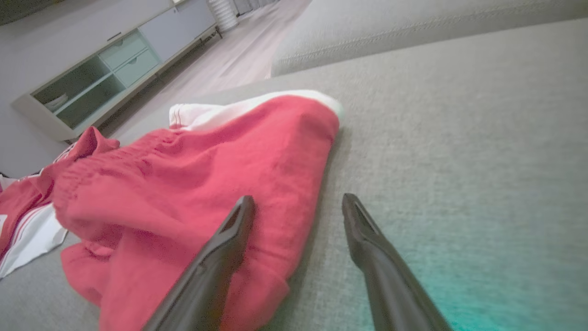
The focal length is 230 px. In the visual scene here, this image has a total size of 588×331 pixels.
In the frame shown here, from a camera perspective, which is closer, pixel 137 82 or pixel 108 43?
pixel 108 43

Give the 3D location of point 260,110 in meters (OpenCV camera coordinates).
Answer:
(-0.021, -0.045, 0.138)

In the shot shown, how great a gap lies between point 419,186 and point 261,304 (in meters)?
0.09

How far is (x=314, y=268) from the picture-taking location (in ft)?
0.33

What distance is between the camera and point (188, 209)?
0.11 metres

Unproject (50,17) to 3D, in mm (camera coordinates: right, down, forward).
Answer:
(-1860, -1272, 1577)

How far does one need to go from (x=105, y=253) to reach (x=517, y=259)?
8.38 inches

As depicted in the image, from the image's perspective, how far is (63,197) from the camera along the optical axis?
4.03 inches

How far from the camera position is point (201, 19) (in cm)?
242.8

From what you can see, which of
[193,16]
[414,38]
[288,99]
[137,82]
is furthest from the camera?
[193,16]

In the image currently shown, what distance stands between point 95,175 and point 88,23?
107.52 inches

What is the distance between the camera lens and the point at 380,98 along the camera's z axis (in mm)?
168

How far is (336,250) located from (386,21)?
16.46 inches

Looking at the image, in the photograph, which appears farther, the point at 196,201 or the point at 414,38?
the point at 414,38

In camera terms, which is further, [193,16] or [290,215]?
[193,16]

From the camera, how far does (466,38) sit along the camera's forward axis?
19.2 cm

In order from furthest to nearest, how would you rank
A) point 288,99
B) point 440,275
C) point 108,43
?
point 108,43, point 288,99, point 440,275

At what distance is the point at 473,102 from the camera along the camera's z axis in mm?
131

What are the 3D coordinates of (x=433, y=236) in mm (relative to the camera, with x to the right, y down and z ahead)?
(57, 21, 92)

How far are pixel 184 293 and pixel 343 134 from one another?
0.13 meters

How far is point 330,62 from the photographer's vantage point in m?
0.41

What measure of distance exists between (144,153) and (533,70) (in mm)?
242

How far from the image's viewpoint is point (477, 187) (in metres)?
0.10
